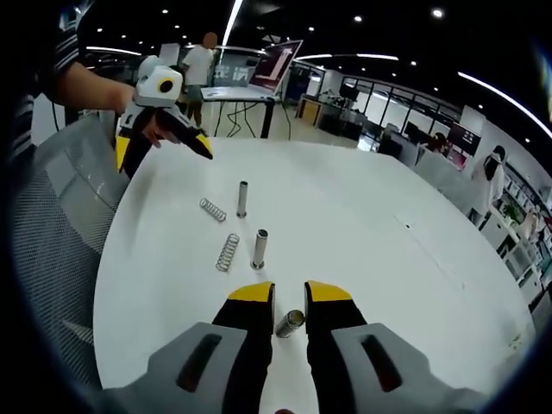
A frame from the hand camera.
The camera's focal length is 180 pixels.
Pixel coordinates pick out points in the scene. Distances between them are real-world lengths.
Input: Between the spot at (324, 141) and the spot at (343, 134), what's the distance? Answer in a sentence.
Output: I get 46.8 inches.
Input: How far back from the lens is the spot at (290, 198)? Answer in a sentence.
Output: The spot at (290, 198) sits about 13.9 inches away.
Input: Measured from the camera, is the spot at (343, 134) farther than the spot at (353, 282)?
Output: Yes
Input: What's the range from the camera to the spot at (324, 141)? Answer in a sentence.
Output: I'd estimate 142.7 inches.
